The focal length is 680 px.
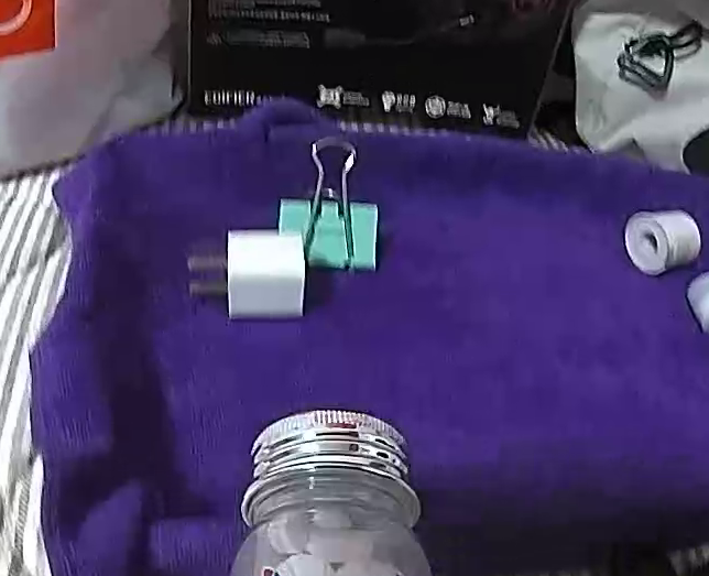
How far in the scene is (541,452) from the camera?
23.1cm

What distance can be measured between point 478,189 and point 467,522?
206mm

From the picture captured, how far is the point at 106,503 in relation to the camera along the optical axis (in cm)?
15.6

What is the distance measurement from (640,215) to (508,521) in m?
0.24

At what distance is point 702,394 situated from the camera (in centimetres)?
27.1

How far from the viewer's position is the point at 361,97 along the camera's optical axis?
398 mm

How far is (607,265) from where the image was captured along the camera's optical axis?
0.33 m

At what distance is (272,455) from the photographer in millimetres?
113

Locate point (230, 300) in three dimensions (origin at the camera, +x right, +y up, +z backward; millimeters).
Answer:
(-46, -4, -252)

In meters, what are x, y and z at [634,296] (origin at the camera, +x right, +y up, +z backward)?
(0.136, 0.002, -0.314)

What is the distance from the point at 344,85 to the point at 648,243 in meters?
0.19

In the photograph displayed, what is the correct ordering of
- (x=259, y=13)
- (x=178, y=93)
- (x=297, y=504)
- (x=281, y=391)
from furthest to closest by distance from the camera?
(x=178, y=93)
(x=259, y=13)
(x=281, y=391)
(x=297, y=504)

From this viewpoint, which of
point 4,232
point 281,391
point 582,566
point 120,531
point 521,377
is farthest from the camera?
point 4,232

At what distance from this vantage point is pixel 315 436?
11.4 centimetres

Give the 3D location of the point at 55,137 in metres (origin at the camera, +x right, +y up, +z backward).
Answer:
(-0.151, 0.088, -0.326)

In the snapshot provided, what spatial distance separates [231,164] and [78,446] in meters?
0.17

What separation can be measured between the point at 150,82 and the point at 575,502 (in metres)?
0.31

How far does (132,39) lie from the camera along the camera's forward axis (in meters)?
0.33

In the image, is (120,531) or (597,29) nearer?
(120,531)

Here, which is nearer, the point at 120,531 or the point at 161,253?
the point at 120,531

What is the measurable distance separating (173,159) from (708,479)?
25.2 centimetres

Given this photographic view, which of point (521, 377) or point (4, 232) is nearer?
point (521, 377)

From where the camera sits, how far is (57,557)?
0.432ft
